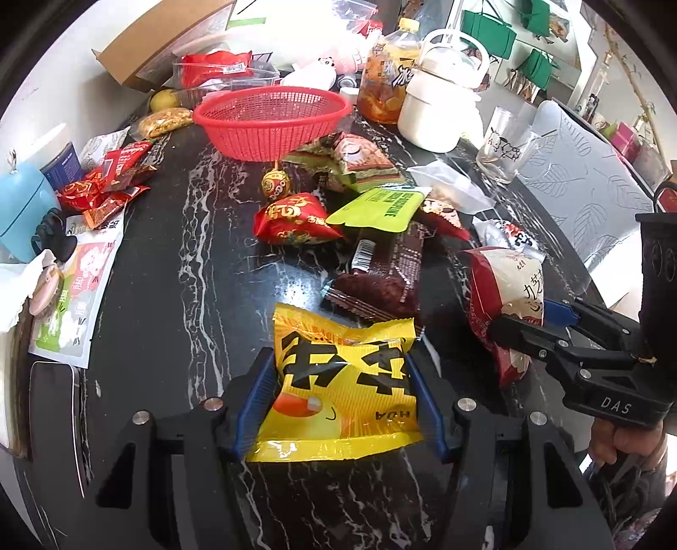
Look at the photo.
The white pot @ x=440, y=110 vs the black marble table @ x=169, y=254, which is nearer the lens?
Closer: the black marble table
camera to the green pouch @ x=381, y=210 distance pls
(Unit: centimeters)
I'd estimate 17 cm.
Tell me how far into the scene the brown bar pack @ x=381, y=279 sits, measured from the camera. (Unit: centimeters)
It's roughly 16 cm from the lens.
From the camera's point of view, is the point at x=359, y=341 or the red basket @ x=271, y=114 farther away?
The red basket @ x=271, y=114 is deeper.
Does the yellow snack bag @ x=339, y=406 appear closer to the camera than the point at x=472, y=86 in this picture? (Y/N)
Y
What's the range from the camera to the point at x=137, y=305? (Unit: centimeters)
The point at x=137, y=305 sits about 15 cm away.
